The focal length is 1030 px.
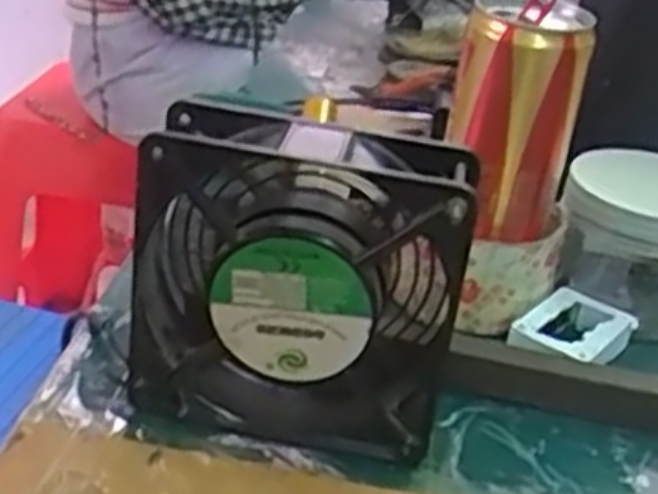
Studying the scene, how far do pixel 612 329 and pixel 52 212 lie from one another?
1.277 meters

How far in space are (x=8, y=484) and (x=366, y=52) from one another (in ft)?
1.885

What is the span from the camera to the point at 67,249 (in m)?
1.668

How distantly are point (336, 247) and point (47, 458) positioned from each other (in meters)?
0.132

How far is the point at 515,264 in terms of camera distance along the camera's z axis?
1.538 ft

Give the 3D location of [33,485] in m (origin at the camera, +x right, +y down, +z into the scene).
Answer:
(-0.105, 0.085, 0.367)

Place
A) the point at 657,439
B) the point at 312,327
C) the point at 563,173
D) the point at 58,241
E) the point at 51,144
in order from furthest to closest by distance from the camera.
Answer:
the point at 58,241 > the point at 51,144 > the point at 563,173 > the point at 657,439 > the point at 312,327

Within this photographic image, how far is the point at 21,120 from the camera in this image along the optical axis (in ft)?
4.585

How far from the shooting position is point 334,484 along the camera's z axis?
0.384 m

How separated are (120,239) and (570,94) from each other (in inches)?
40.90

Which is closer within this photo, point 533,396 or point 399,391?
point 399,391

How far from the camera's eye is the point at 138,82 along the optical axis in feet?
4.228

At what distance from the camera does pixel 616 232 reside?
0.490 meters

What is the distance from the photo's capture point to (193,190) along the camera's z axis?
36.2cm

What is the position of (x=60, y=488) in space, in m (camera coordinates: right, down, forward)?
(-0.095, 0.085, 0.365)

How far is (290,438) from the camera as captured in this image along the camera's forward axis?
40.8cm

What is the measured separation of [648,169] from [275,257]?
0.248 meters

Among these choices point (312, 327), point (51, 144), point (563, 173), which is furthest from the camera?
point (51, 144)

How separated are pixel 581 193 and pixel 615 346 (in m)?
0.075

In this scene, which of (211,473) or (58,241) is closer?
(211,473)

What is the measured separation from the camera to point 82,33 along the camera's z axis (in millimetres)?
1236

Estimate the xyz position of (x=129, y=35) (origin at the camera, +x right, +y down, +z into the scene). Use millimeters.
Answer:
(-241, -255, 1241)

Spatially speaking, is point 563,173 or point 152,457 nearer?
point 152,457
